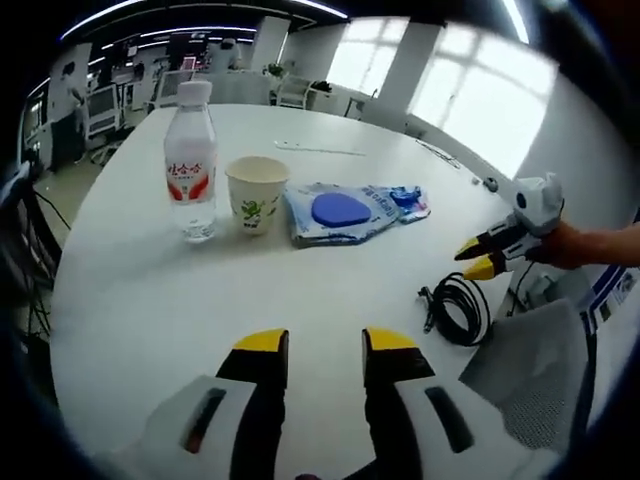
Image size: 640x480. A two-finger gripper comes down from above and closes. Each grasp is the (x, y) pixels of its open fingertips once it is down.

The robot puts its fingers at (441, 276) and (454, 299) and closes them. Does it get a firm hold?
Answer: Yes

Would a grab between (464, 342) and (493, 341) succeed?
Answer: No

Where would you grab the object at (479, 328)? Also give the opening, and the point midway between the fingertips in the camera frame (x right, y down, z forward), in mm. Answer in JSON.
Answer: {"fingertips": [[463, 325], [479, 352]], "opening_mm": 52, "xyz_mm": [207, 143, 223]}

